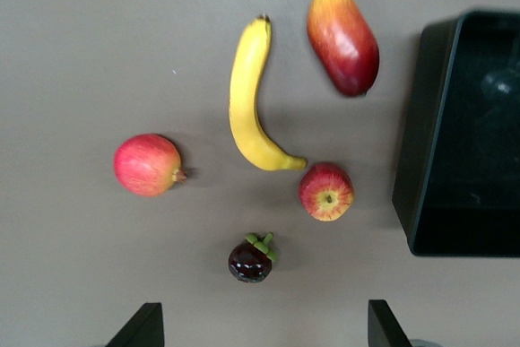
To nudge the apple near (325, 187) with the gripper, which way should the gripper head, right or left, from the camera's view?

Right

Would a leftward sideways sweep of the gripper, in the camera's view, be the direction that could clip the apple?

No

